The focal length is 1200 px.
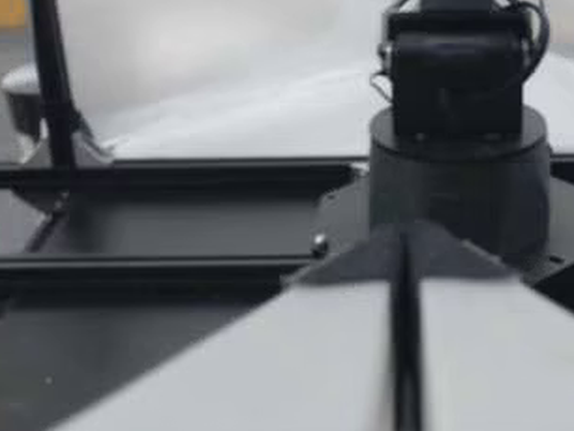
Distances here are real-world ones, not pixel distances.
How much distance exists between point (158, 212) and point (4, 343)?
216mm

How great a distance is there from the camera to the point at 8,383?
720mm

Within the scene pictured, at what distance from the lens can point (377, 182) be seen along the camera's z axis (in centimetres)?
77.5

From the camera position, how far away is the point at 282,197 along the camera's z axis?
95.9cm

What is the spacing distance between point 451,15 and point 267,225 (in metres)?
0.260

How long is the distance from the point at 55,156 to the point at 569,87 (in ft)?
1.597

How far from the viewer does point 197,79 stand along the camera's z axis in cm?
111.8

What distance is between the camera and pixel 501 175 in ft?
2.422

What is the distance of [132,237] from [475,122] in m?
0.294

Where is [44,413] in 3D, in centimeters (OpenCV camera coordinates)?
(-13.7, 11.2, 68.7)

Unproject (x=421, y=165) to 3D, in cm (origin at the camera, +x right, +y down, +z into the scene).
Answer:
(8.3, -3.1, 73.8)

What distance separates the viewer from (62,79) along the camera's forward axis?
1.043 metres

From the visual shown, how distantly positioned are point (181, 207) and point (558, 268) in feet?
1.076

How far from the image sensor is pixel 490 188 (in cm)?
74.0

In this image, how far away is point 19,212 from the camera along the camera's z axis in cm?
98.6

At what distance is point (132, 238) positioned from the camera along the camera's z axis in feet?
2.976

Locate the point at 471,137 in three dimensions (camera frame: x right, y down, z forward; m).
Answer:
(0.117, -0.050, 0.757)

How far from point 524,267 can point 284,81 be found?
438 millimetres
